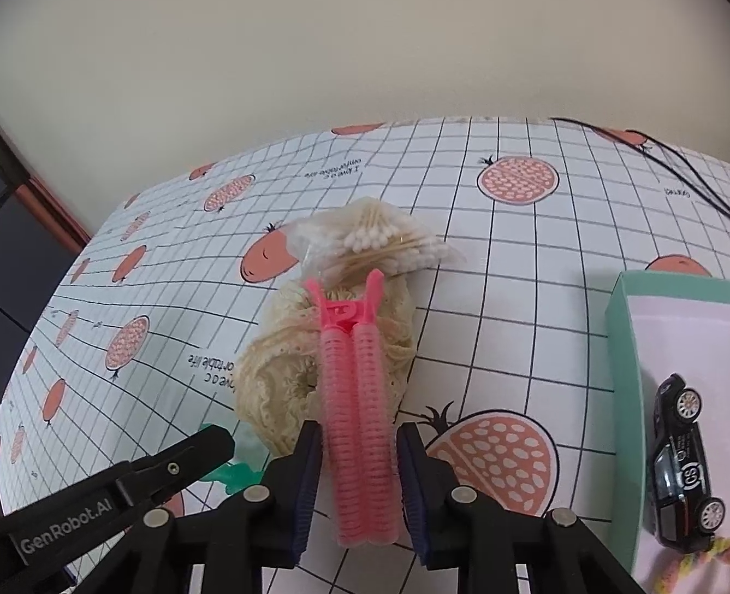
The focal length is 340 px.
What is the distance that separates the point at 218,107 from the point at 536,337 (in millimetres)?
510

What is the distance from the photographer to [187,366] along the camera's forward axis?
0.211 m

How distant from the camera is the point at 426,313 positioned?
178 mm

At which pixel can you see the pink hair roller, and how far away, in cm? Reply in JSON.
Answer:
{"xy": [362, 432], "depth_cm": 11.0}

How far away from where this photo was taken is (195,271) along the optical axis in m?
0.286

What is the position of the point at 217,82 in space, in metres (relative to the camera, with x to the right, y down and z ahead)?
(-0.210, -0.318, 0.377)

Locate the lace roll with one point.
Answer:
[288, 372]

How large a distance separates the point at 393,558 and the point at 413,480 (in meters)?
0.060

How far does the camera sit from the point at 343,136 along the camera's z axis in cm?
36.3

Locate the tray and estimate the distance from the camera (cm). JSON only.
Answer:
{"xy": [623, 341], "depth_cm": 11.5}

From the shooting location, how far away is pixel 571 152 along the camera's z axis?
0.769 feet

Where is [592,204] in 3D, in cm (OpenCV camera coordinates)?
(16.1, -7.0, 19.2)

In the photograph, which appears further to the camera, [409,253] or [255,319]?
[255,319]

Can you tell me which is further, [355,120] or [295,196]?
[355,120]

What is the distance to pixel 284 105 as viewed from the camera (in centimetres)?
39.4

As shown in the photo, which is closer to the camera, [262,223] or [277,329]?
[277,329]

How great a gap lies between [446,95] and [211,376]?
0.362 meters

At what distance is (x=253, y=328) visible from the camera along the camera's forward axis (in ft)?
0.691

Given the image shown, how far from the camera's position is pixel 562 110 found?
0.885ft

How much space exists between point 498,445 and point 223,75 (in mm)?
519
